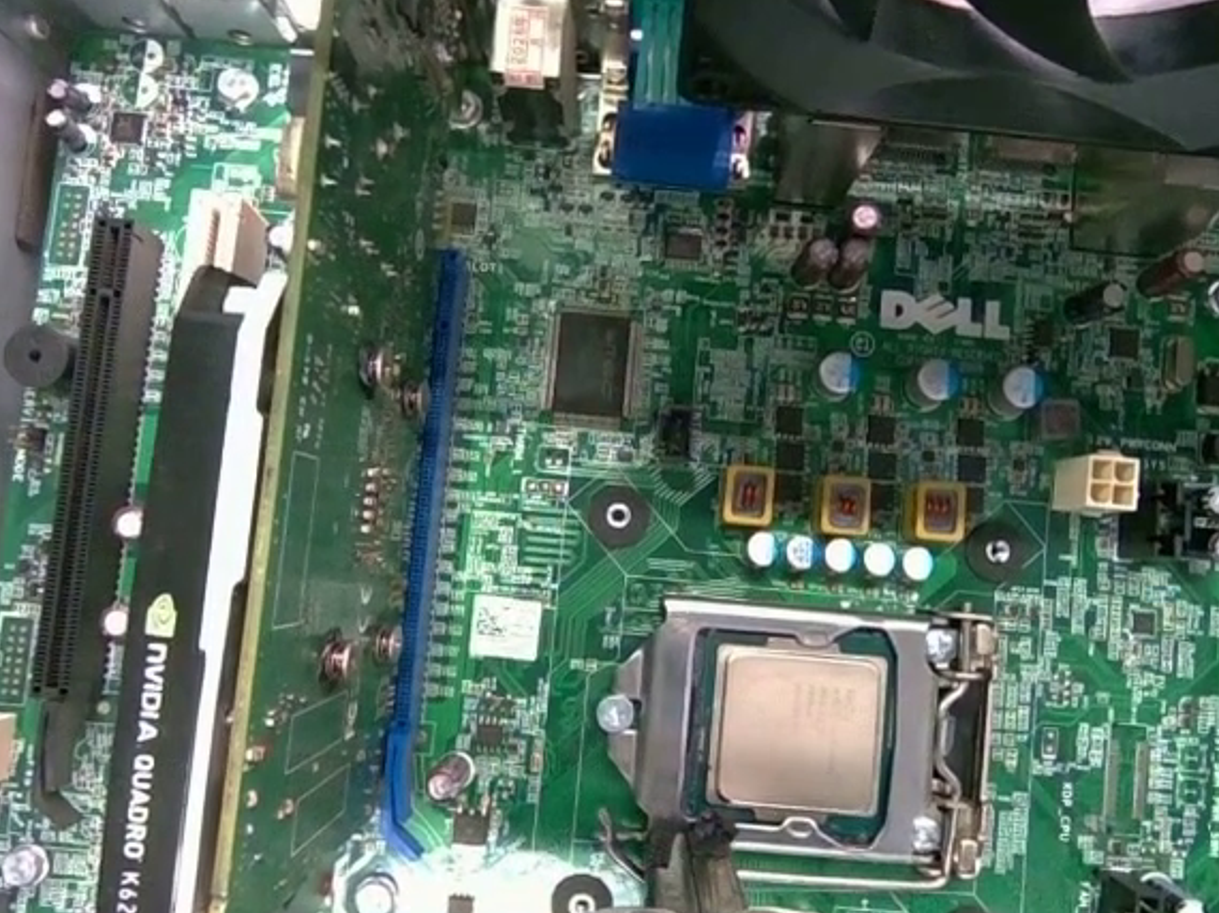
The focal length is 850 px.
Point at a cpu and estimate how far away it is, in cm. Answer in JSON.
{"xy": [800, 723], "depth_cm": 15.9}
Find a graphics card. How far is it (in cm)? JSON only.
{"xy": [184, 631], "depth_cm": 9.3}
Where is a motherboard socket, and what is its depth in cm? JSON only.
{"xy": [957, 736], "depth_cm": 16.3}
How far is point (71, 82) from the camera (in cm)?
16.9
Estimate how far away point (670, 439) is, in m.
0.16
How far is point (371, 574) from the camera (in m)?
0.13
